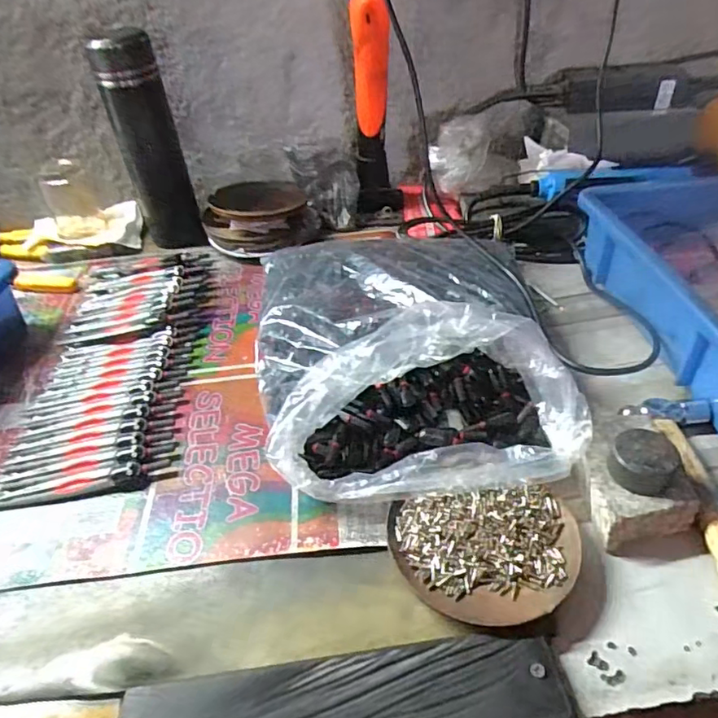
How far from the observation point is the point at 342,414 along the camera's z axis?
41.3cm

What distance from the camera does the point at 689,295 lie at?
15.92 inches

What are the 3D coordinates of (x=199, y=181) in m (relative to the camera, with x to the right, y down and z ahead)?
(-0.200, -0.222, 0.689)

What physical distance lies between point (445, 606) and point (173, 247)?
52.1 centimetres

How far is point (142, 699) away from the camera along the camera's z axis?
0.290 meters

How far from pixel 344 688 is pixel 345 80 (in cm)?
61.5

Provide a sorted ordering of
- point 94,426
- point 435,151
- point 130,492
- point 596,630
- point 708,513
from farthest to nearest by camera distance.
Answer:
point 435,151
point 94,426
point 130,492
point 708,513
point 596,630

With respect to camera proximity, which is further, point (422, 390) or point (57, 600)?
point (422, 390)

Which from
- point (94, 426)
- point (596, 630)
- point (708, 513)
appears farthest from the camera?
point (94, 426)

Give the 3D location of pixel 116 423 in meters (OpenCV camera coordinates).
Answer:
(-0.194, 0.052, 0.442)

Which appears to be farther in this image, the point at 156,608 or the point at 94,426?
the point at 94,426

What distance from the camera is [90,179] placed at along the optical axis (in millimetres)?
662

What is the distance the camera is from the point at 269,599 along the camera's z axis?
33.4 cm

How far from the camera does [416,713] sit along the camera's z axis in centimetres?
28.0

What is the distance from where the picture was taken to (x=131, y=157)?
611 millimetres

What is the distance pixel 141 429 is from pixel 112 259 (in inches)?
11.67

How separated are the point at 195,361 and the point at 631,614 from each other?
38.7 cm

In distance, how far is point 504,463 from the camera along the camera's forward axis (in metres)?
0.370

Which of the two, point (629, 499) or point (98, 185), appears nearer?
point (629, 499)

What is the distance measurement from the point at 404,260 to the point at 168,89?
0.351m

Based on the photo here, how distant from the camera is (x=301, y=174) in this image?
712mm

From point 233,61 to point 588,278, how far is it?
458 millimetres

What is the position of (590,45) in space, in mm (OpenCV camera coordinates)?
(281, -380, 668)
